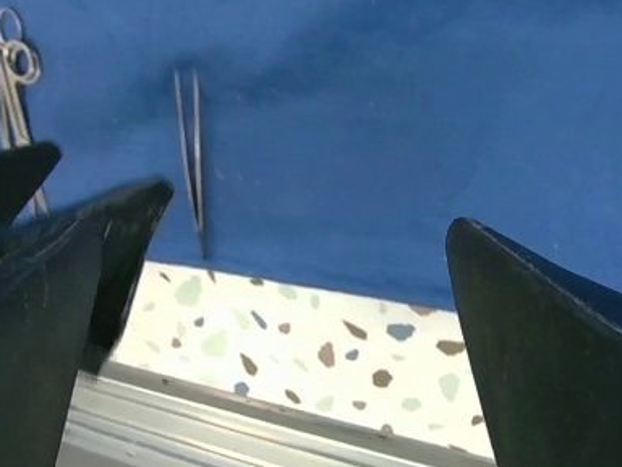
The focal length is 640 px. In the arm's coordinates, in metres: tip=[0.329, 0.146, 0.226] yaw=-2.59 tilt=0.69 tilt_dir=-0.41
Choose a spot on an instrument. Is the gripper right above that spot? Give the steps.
Instrument: pixel (8, 67)
Where the gripper would land: (448, 70)
Error right in the image ~ -0.307 m
Error up in the image ~ -0.025 m
Image right, in the arm's axes = (cos(yaw), sin(yaw)) = (cos(-2.59), sin(-2.59)) = (-0.852, -0.524)
Image up, in the arm's axes = (-sin(yaw), cos(yaw)) = (0.524, -0.852)
Move = error right * image right + error up * image up = -0.307 * (-0.852, -0.524) + (-0.025) * (0.524, -0.852) = (0.248, 0.182) m
Goal = tip + move = (0.329, 0.146) + (0.248, 0.182) = (0.577, 0.328) m
Length of the move = sqrt(0.248**2 + 0.182**2) = 0.308 m
Lined up (within 0.02 m)? 0.308 >= 0.02, so no
